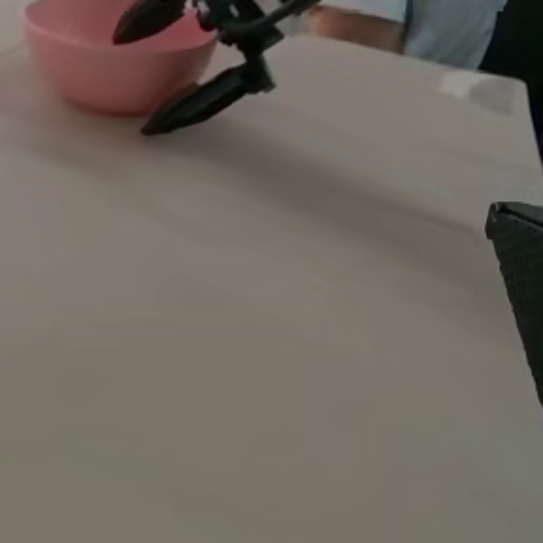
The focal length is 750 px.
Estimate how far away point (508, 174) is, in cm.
47.2
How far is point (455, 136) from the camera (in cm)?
52.2
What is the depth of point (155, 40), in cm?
51.2
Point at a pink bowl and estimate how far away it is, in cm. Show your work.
Location: (72, 49)
Endpoints: (32, 53), (212, 53)
Size in the image = 212 - 32 = 180 px
Real size ~ 11.3 cm
Distance from the camera = focal length * real size / size in the image = 750 * 11.3 / 180 = 47.1 cm
